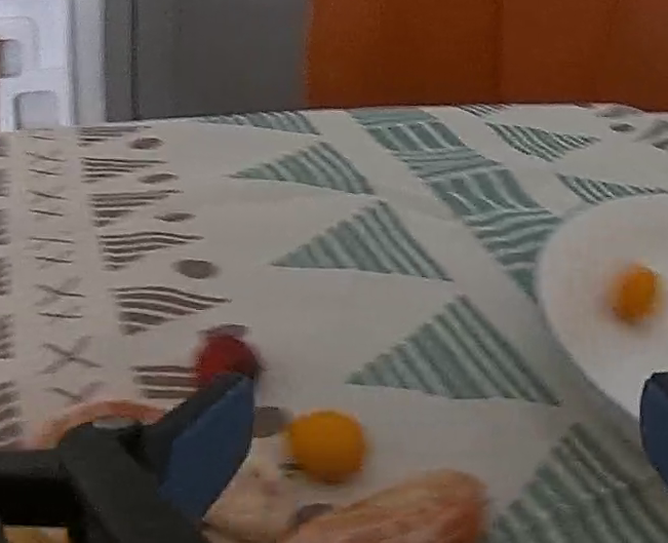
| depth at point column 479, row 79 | 30.5 in |
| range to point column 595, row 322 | 11.6 in |
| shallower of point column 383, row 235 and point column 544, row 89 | Point column 383, row 235 |
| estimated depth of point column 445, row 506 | 8.5 in |
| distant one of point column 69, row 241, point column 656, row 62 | Point column 656, row 62 |
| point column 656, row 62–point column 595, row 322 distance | 23.1 in |
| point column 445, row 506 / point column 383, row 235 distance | 6.9 in |
